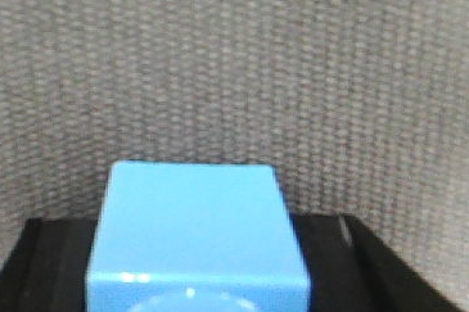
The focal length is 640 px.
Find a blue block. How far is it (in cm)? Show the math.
Position in the image: (198, 286)
Edge pixels: (88, 292), (309, 292)
Apparent span = 309 - 88 = 221 px
Real span ~ 2.7 cm
Distance = focal length * real span / apparent span = 640 * 2.7 / 221 = 7.8 cm
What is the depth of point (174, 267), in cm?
7.9
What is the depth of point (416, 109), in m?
0.124
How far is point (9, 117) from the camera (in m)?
0.126
